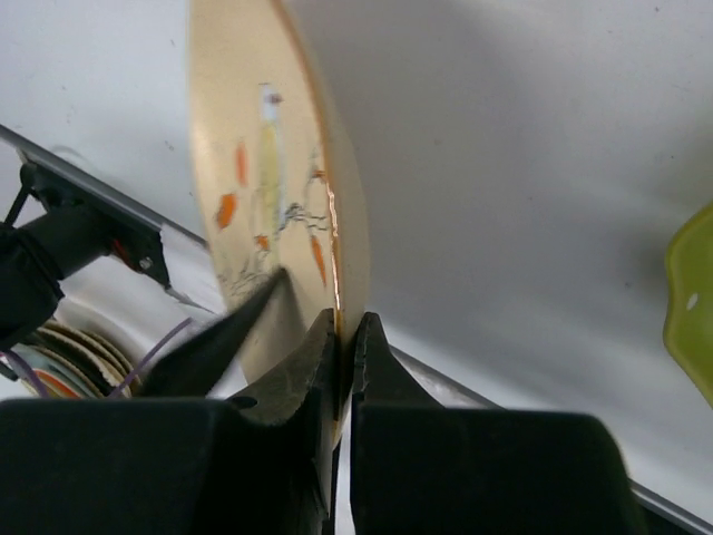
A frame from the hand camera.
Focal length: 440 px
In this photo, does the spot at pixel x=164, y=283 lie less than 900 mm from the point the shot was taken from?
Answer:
yes
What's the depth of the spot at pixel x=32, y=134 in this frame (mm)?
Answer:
429 mm
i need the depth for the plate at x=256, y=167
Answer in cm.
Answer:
20.6 cm
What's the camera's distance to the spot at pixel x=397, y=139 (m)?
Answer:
0.219 m
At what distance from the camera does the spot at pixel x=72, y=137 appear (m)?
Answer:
0.391 m
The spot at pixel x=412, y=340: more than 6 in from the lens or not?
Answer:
yes
